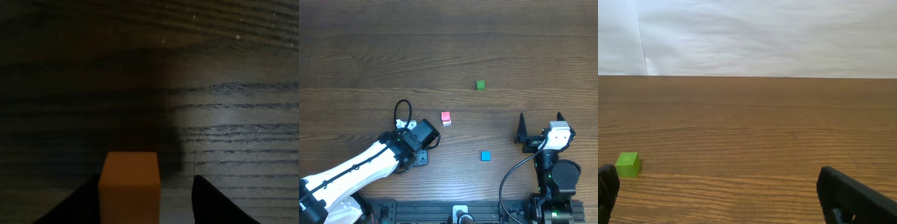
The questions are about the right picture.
- Figure out the distance from the fingertips to the green cube at pixel 628,164.
- 9.4 inches
